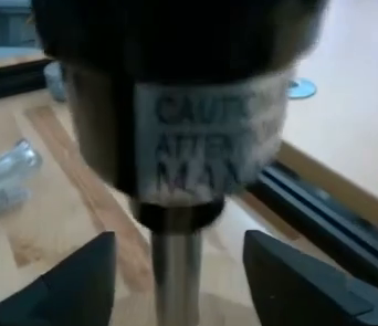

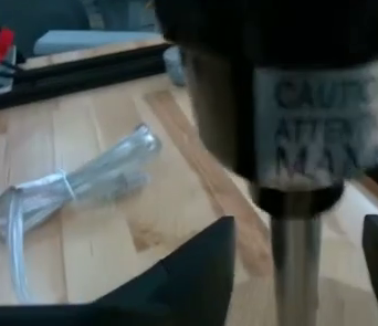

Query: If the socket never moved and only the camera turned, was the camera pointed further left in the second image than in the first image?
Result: yes
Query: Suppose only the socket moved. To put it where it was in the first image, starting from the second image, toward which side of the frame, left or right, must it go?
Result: left
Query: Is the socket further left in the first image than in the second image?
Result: yes
